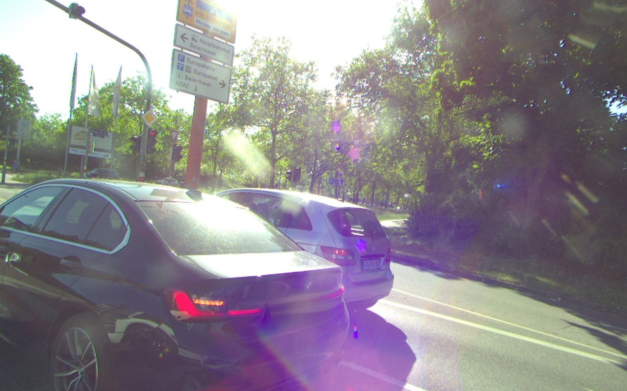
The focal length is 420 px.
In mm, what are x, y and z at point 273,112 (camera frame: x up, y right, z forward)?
(7121, -3491, 37995)

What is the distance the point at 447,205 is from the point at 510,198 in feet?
8.67

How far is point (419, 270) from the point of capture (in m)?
11.7

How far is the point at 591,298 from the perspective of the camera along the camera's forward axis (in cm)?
935

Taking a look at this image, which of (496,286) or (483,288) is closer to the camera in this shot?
(483,288)

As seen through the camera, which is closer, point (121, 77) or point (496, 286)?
point (496, 286)

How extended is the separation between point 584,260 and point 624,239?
4.82 ft

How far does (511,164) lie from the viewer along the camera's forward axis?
1262 centimetres

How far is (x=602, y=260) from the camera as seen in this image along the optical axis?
11.3 meters

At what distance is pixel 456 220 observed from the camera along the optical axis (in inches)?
594

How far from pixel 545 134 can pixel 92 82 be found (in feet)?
122

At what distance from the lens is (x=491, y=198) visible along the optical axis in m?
15.5

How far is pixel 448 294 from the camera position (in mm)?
8638

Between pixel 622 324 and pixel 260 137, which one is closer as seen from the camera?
pixel 622 324

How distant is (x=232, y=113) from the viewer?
37.3 m

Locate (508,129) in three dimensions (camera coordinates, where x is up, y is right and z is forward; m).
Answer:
(1.81, 5.55, 11.64)

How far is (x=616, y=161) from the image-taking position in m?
14.0

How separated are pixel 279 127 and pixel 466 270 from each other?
93.6 feet

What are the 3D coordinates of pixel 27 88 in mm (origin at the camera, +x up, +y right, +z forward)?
(13926, -38526, 60064)

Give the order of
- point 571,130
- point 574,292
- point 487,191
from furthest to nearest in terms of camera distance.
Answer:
point 487,191 → point 571,130 → point 574,292

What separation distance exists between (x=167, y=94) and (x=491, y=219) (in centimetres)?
3503

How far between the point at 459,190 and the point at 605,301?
35.1 feet

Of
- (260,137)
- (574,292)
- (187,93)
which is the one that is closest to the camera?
(574,292)
